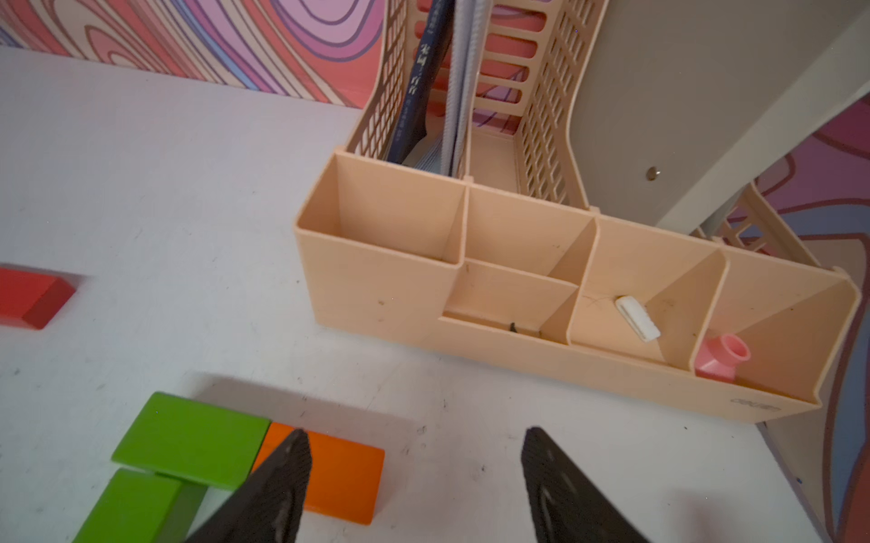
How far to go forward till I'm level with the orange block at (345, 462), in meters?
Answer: Around 0.032 m forward.
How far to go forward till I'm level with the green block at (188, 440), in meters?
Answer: Around 0.031 m forward.
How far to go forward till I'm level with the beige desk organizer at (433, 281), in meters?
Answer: Around 0.075 m forward.
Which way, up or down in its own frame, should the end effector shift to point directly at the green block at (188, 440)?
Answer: In the gripper frame, pointing straight at the green block at (188, 440) requires the gripper to move down.
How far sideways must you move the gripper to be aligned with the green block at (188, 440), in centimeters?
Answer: Close to 11.0 cm to the left.
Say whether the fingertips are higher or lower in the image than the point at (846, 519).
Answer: In the image, the fingertips appear higher than the point at (846, 519).
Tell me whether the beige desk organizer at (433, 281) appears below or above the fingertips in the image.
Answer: In the image, the beige desk organizer at (433, 281) is above the fingertips.
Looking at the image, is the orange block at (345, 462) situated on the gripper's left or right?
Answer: Left, I think.
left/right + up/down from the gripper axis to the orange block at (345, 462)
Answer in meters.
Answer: Move 0.038 m to the left and 0.058 m down.
